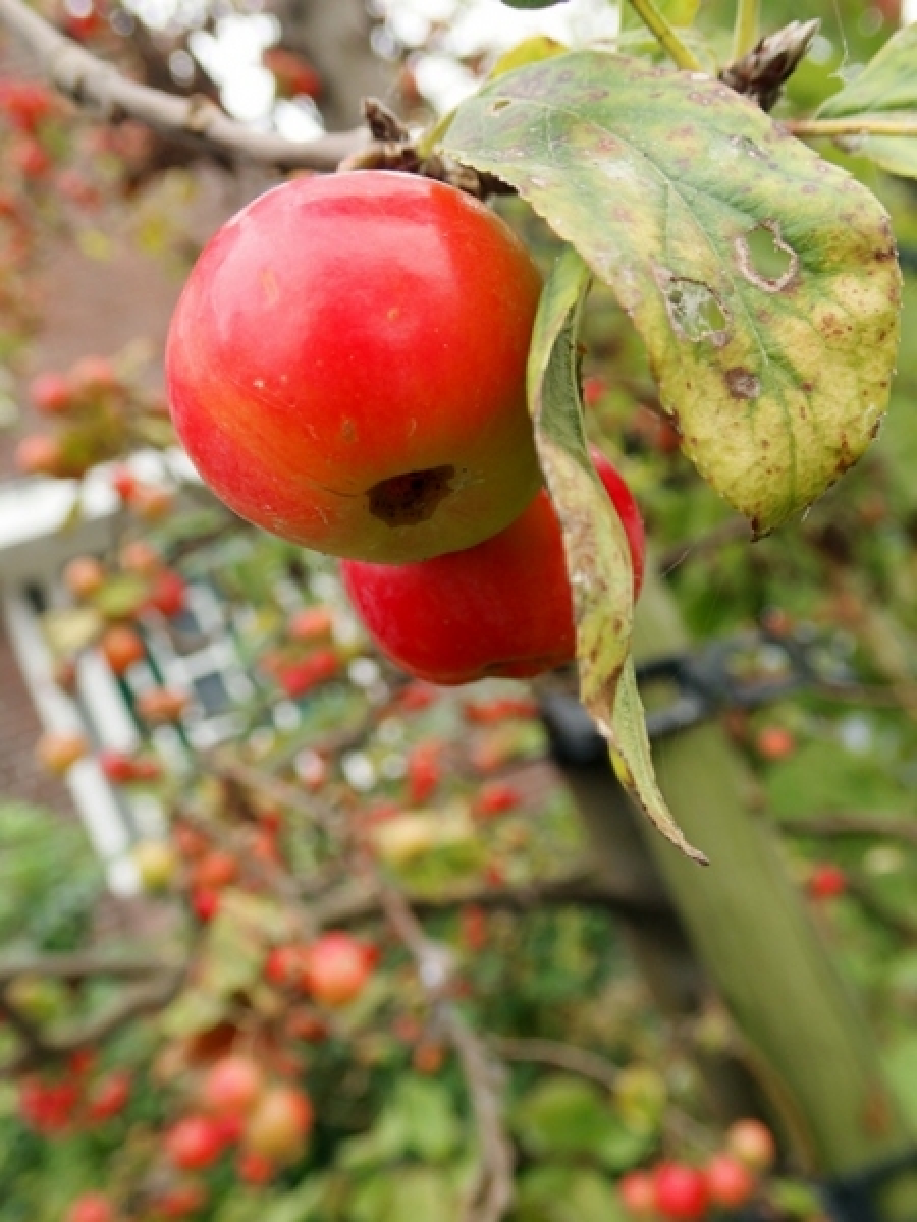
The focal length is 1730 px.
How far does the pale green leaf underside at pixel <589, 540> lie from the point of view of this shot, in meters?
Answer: About 0.201 metres.
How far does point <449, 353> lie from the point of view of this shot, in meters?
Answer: About 0.219 metres.
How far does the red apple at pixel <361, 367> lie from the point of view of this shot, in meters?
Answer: About 0.219 metres.
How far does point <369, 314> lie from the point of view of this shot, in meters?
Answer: About 0.219 metres.
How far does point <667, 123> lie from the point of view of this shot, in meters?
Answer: About 0.221 metres.
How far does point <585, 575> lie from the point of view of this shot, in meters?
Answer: About 0.200 metres.
